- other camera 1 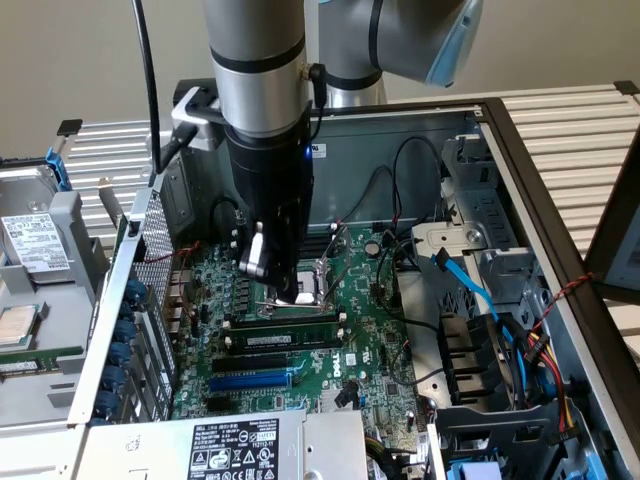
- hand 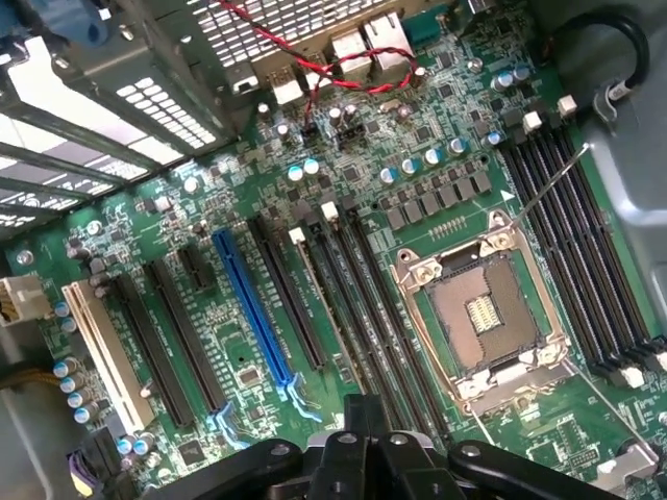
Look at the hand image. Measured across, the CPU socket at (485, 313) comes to 78 millimetres.
